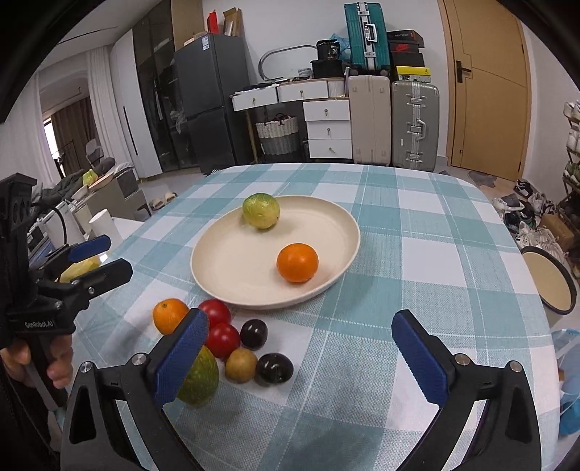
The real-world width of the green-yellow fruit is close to 5.1cm.
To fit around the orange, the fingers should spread 4.2cm.
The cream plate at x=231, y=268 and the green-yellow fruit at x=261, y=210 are 8.4cm apart.
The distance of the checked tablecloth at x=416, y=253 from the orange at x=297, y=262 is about 14.3cm.
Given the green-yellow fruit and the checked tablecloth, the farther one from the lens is the green-yellow fruit.
